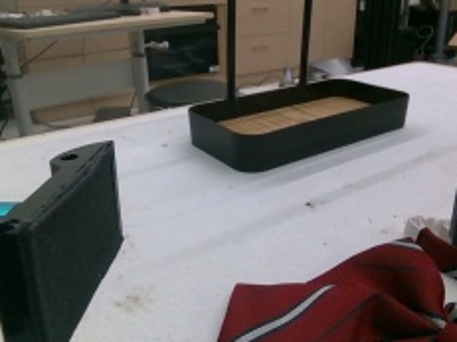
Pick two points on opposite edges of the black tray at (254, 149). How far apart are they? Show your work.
Physical size: about 20.0 cm
Opposite edges: (194, 144), (406, 104)
Size in pixels = sqrt((406 - 194)^2 + (144 - 104)^2) = 216 px
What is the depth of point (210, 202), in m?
0.28
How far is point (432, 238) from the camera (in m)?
0.22
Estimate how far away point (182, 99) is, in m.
1.34
